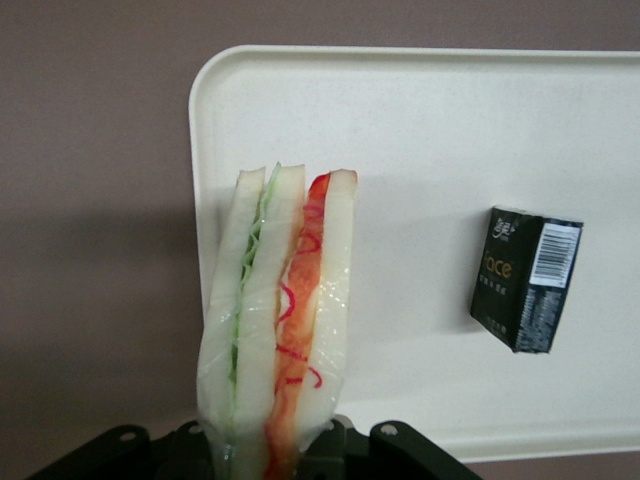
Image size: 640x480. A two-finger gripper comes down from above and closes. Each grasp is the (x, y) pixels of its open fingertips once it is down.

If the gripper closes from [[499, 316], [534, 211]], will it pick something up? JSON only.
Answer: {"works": false, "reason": "finger_hits_object"}

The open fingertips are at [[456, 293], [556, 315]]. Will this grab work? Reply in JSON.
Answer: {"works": true}

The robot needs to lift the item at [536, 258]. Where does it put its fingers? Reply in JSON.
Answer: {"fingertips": [[482, 340], [525, 200]]}

